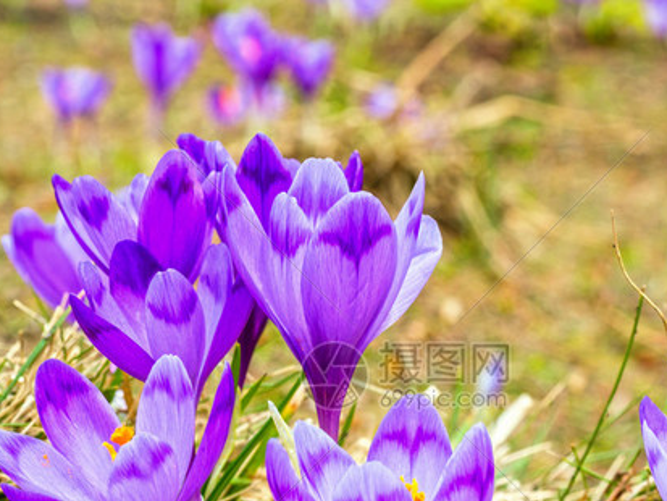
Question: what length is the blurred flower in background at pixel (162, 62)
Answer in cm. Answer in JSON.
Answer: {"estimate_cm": 6.0}

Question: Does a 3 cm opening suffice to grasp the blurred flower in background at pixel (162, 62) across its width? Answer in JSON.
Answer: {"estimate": false}

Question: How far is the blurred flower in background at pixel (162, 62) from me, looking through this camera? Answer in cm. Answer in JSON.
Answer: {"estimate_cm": 100.3}

